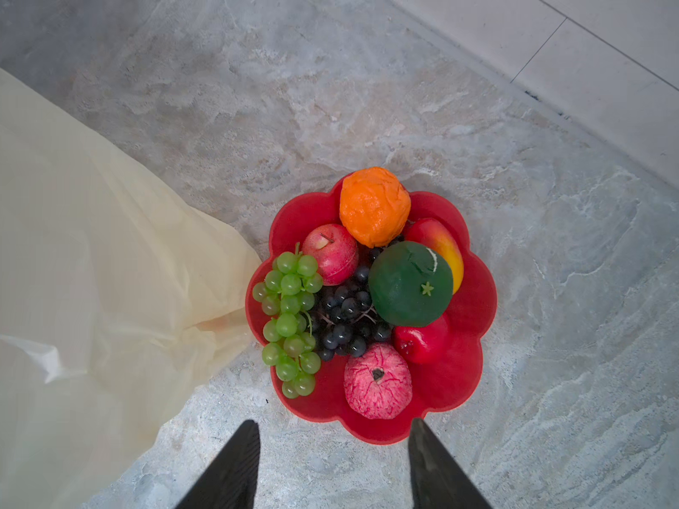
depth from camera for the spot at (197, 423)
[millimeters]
Estimated at 293 mm.
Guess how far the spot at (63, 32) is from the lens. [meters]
I'd estimate 0.360 m.
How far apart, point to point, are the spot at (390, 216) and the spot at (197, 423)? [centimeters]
Approximately 28.3 cm.
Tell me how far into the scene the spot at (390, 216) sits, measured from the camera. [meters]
Close to 0.272 m.
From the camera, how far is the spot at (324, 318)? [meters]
I'd estimate 0.290 m.
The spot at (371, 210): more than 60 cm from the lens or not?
no
